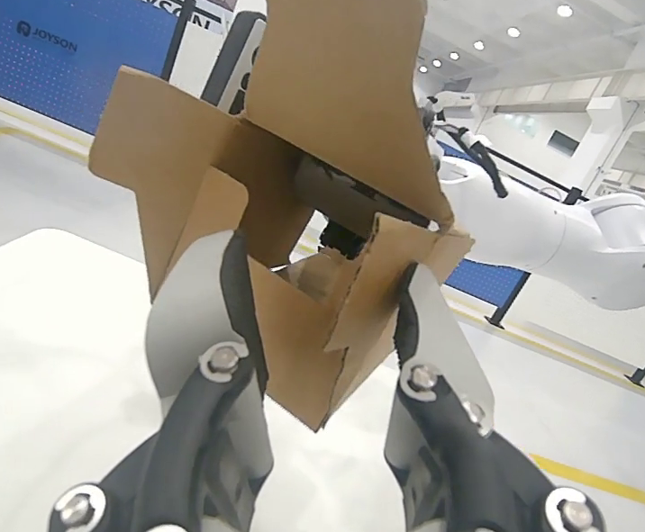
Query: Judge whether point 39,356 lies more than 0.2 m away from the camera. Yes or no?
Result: Yes.
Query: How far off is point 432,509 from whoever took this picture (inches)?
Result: 2.9 in.
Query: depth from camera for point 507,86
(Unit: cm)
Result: 613.3 cm.
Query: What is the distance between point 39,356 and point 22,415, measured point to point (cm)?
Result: 7.0 cm.
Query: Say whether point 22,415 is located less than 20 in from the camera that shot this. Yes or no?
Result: Yes.
